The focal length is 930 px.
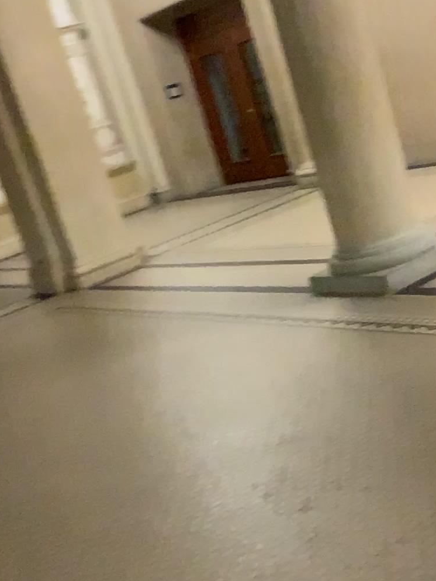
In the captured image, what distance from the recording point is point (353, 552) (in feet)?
9.10

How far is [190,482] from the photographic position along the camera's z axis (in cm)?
366

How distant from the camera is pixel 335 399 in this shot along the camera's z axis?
407 cm

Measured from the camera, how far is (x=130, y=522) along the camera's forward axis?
346cm
